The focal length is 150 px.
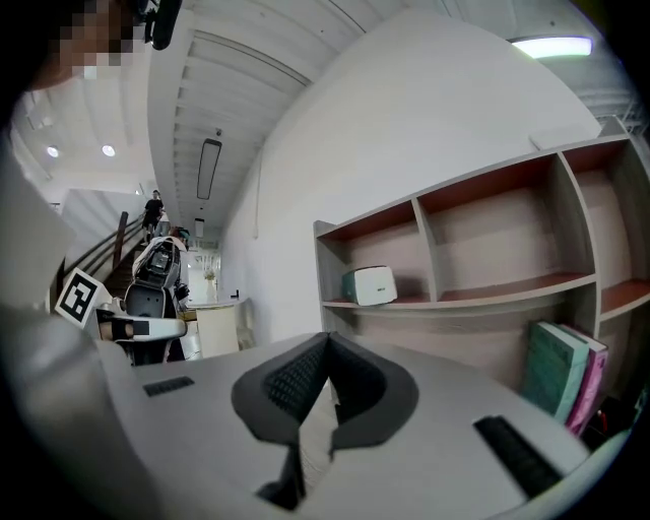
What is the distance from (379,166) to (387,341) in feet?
1.888

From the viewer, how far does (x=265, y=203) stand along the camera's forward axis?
4.038 feet

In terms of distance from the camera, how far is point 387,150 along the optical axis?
1.456ft

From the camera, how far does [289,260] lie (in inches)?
33.69

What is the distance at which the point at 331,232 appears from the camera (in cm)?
44.2

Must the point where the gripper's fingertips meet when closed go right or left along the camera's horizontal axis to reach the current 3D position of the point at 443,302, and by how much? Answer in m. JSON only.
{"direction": "right", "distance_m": 0.205}

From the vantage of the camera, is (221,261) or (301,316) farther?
(221,261)

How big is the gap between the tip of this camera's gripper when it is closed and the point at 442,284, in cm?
33.7

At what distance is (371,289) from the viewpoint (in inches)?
11.69

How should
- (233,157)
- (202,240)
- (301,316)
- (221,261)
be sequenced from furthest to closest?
1. (202,240)
2. (221,261)
3. (233,157)
4. (301,316)

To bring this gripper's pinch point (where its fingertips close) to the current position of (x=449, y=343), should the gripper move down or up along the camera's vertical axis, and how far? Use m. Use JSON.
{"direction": "down", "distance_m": 0.162}

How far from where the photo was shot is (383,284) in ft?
0.983

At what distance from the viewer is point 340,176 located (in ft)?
1.963

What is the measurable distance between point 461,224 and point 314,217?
0.579 meters

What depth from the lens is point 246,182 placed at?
6.573 ft

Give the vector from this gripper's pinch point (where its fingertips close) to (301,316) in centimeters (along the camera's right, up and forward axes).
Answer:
(-13.3, -24.5, 64.0)

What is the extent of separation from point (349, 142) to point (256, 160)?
177.9 centimetres

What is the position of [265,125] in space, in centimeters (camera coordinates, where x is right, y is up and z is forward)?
(-74.6, 157.4, 140.6)

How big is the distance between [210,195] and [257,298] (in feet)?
8.504

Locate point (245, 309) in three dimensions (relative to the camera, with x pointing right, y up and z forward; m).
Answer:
(-0.925, -0.570, 1.536)

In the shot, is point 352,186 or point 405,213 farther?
point 352,186

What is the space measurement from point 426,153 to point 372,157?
19.4 centimetres

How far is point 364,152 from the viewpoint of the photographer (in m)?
0.514

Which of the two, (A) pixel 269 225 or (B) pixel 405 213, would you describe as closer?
(B) pixel 405 213

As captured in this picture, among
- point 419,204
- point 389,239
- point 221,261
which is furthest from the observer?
point 221,261

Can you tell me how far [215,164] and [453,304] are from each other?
7.430 feet

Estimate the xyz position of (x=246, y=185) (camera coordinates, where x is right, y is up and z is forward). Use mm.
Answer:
(-1199, 1062, 1960)
